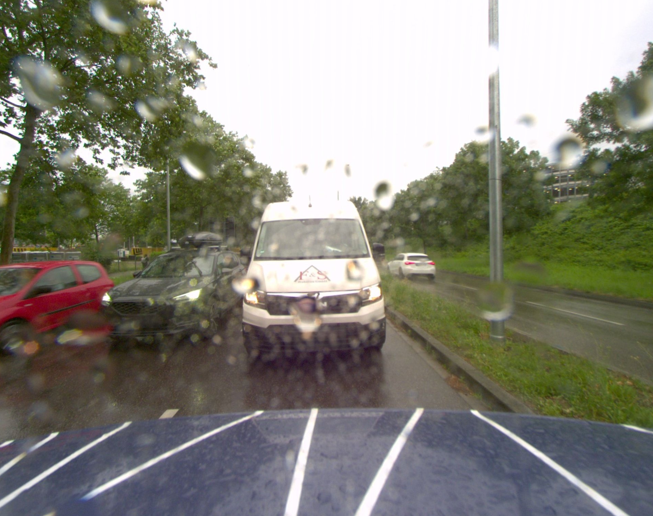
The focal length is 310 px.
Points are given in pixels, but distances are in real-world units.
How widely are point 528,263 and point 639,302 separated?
14.1m

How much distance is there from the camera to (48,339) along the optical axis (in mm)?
5799

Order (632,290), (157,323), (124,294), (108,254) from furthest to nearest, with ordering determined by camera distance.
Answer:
(108,254), (632,290), (124,294), (157,323)

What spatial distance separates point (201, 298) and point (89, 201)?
11581 millimetres

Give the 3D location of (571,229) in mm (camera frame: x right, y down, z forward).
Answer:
(20122, -2343, 26487)

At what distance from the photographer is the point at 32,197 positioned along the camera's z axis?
12570 mm

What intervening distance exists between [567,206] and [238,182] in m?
31.8

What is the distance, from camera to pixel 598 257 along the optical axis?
19.7 meters

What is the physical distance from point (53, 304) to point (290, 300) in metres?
5.10

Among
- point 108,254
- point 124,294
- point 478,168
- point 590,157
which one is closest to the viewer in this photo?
point 124,294

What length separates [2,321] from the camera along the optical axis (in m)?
4.76

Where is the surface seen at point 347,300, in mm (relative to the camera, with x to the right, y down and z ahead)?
(246, 518, 3878)

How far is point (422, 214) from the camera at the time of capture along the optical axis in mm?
36946

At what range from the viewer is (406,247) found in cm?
6393

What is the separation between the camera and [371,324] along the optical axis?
3.92 metres

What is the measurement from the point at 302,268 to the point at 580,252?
23803mm

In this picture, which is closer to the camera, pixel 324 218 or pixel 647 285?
pixel 324 218

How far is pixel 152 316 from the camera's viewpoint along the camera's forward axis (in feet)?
16.2

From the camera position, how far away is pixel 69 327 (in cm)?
612

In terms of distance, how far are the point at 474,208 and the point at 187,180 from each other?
20623mm

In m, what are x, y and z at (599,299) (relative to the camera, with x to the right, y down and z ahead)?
(9.18, 1.39, 10.88)

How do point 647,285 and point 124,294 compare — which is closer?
point 124,294

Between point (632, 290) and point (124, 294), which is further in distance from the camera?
point (632, 290)
